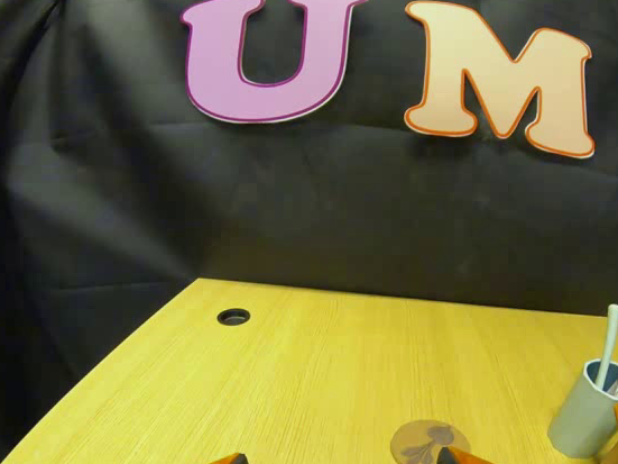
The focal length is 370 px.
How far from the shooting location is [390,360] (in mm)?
453

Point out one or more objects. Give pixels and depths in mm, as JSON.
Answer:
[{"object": "coaster", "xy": [431, 446], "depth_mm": 286}, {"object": "cup", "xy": [586, 410], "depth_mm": 230}]

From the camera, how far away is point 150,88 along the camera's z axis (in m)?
0.548

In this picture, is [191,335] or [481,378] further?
[191,335]

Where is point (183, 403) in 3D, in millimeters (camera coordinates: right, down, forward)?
(-152, 215, 352)

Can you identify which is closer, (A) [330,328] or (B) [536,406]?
(B) [536,406]

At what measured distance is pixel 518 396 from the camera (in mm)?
358

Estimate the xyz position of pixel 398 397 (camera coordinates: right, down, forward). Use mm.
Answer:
(106, 220, 373)

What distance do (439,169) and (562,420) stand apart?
0.450 m

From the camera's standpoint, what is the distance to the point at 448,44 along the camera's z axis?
47.4 cm

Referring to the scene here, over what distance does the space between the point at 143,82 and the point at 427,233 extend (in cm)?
59.1

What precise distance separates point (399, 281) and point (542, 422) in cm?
37.7

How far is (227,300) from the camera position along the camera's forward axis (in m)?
0.621

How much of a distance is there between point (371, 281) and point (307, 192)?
215 mm

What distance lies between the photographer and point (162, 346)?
46.5 centimetres

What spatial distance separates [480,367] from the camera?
0.427 m

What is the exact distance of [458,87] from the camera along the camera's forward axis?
0.499 m

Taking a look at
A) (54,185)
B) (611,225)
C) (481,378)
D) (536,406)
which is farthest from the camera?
(54,185)
